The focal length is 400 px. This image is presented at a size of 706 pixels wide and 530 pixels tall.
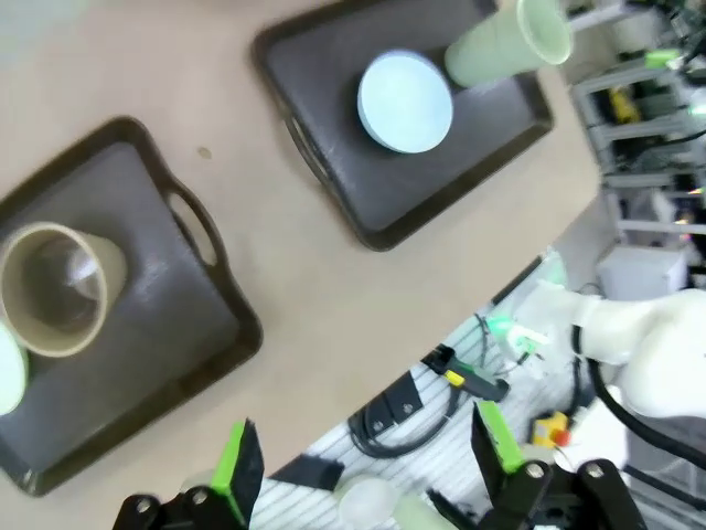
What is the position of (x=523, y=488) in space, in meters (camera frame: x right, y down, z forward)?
(0.051, 0.062, 0.097)

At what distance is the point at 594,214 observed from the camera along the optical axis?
2.019m

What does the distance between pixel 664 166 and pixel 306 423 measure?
2.224 metres

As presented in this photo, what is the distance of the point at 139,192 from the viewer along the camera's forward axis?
365 millimetres

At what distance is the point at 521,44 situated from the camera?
35.5 centimetres

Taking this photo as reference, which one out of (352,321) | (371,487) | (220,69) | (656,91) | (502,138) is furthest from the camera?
(656,91)

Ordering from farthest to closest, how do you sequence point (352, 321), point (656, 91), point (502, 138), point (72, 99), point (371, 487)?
1. point (656, 91)
2. point (371, 487)
3. point (502, 138)
4. point (352, 321)
5. point (72, 99)

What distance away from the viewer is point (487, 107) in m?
0.553

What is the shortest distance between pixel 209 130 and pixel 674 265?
2.168 metres

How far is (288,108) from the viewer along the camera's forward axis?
418mm

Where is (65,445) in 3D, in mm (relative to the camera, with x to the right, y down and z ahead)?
(-323, 196, 346)

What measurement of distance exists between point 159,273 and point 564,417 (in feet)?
3.034

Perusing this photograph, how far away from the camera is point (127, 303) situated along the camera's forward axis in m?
0.373

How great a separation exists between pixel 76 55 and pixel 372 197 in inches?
15.20

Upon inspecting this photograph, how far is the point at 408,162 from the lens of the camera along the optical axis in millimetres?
501

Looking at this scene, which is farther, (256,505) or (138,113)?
(256,505)

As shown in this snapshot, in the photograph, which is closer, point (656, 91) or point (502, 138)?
point (502, 138)

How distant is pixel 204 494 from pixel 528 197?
26.06 inches

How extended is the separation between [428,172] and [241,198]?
249 mm

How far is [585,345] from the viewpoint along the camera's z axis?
0.604 meters

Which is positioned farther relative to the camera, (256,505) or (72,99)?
(256,505)

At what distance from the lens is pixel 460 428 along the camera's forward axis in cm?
82.5

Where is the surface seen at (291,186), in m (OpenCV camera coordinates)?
(-0.064, -0.098, 0.441)
